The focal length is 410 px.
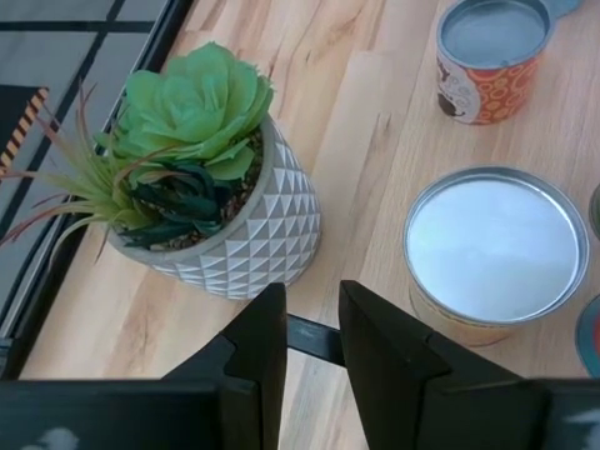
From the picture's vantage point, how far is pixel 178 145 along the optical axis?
0.723ft

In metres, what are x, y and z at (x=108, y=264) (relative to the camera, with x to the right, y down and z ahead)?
(-0.195, 0.040, 0.398)

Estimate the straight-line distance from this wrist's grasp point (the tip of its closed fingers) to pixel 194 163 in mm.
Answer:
131

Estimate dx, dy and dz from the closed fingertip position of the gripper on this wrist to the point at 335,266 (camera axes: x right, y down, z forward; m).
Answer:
(0.026, 0.014, 0.225)

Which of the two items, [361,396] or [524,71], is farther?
[524,71]

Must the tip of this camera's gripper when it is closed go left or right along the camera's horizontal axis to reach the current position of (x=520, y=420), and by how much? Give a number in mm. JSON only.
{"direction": "right", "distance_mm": 19}

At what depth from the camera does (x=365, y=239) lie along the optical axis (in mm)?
336

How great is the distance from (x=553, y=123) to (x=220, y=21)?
0.369 m

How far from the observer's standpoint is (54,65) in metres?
1.993

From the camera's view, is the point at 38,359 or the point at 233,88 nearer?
the point at 233,88

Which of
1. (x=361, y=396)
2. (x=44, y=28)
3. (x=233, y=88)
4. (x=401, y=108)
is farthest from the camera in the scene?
(x=44, y=28)

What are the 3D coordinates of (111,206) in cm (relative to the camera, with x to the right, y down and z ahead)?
(-10.3, -1.0, 21.4)

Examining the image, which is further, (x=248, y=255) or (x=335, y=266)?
(x=335, y=266)

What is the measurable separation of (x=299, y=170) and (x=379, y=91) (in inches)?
5.96

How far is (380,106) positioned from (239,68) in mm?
179

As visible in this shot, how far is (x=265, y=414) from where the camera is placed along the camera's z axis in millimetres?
61

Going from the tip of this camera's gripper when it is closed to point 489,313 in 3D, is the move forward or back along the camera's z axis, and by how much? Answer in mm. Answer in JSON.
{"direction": "forward", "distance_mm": 53}

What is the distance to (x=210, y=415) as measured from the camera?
0.114 feet

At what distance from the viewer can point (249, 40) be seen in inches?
17.94

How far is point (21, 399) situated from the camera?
33 millimetres

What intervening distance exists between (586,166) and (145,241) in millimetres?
313

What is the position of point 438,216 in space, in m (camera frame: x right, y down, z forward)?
(0.061, -0.004, 0.183)

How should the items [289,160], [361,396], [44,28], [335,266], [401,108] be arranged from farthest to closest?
[44,28] → [401,108] → [335,266] → [289,160] → [361,396]

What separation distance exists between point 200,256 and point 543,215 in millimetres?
172

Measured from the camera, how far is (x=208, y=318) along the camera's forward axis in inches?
13.72

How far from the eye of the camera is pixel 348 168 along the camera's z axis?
0.364 meters

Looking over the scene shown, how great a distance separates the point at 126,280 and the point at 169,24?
12.46 inches
